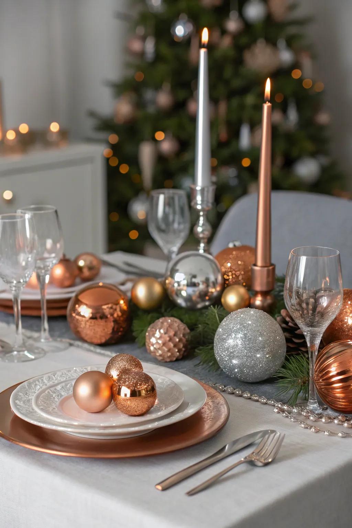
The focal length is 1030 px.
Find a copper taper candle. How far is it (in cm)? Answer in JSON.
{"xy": [263, 218], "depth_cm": 160.4}
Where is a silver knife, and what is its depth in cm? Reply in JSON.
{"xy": [213, 458], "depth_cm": 127.1}
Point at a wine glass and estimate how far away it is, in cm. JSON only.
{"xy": [313, 298], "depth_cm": 137.9}
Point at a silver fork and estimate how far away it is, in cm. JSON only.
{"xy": [254, 457], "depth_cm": 127.4}
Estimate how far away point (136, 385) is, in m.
1.325
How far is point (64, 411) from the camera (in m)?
1.347
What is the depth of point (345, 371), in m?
1.400
